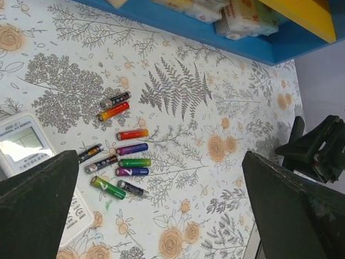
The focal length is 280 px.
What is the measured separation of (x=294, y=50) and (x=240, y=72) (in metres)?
0.151

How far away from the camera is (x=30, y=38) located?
0.976 feet

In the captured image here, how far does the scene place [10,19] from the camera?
286mm

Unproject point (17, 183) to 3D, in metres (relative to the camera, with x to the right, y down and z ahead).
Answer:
(-0.054, 0.019, 0.097)

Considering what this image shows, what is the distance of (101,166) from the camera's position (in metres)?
0.318

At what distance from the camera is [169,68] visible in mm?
434

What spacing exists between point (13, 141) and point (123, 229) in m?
0.159

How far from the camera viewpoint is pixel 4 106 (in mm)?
268

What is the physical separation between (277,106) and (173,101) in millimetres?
322

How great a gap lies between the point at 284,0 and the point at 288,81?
32.5 cm

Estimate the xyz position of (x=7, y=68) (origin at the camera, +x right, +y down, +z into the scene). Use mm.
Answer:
(-166, -61, 276)

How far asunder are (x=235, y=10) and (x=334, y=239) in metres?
0.468

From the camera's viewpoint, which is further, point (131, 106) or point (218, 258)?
point (218, 258)

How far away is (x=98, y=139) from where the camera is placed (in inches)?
13.03

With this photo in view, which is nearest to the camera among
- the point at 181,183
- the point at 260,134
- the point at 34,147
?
the point at 34,147

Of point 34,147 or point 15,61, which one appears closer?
point 34,147

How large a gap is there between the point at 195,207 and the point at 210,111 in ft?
0.526

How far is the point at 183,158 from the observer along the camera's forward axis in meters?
0.418

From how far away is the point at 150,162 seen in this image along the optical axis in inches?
14.38

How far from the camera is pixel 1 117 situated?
265 millimetres

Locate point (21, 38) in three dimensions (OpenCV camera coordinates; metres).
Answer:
(-0.159, -0.097, 0.291)

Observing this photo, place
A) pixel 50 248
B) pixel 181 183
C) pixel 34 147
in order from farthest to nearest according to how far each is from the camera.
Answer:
pixel 181 183 > pixel 34 147 > pixel 50 248

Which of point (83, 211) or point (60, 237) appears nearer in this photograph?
point (60, 237)
